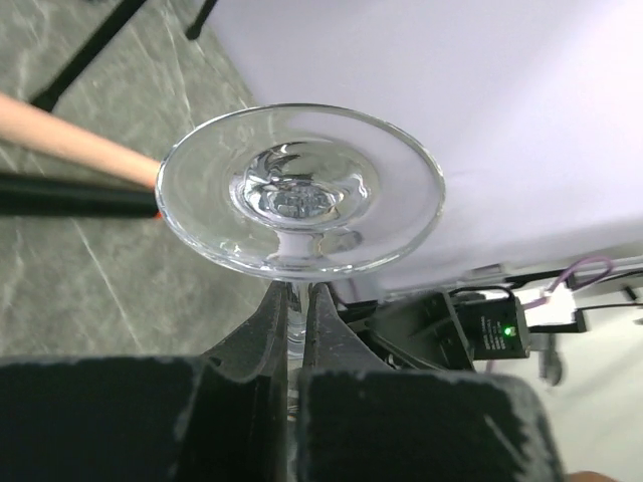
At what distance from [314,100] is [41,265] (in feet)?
1.664

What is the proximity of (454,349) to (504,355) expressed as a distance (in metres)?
0.089

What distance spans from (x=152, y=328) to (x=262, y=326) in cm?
36.3

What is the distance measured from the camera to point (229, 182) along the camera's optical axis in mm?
140

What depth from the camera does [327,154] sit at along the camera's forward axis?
15.0cm

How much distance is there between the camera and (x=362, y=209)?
14.1 cm

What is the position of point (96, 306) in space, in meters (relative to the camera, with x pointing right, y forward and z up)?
(-0.210, 0.368, -0.060)

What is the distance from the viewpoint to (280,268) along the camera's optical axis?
124 millimetres

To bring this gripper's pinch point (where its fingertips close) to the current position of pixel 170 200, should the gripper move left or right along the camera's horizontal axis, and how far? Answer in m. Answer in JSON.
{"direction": "left", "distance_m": 0.043}

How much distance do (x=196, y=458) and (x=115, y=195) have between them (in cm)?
38.9

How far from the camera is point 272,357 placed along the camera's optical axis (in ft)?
0.257

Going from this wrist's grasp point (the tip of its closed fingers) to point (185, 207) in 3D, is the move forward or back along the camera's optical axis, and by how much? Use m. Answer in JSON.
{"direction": "back", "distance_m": 0.022}

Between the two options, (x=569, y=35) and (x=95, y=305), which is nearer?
(x=95, y=305)

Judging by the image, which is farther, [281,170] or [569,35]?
[569,35]

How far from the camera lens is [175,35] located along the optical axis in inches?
21.16

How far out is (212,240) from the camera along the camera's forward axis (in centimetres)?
12.5

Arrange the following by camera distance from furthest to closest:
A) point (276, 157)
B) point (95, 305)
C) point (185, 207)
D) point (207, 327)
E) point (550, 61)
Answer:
point (550, 61)
point (207, 327)
point (95, 305)
point (276, 157)
point (185, 207)

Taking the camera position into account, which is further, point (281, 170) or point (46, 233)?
point (46, 233)

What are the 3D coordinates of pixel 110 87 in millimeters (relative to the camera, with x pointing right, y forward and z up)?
(-232, 429, 172)

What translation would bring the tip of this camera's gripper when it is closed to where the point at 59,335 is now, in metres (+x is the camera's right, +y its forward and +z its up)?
(-0.219, 0.186, -0.062)

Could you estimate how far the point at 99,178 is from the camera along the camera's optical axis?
395 millimetres

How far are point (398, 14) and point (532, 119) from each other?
0.916ft

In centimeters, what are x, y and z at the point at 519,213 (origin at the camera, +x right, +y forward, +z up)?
(39.6, 77.5, 6.0)

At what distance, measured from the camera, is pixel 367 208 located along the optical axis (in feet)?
0.461

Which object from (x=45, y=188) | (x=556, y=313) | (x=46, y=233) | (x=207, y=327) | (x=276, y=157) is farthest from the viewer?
(x=556, y=313)

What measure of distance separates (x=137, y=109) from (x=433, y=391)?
507 millimetres

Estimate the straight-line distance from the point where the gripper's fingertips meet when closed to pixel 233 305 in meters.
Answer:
0.398
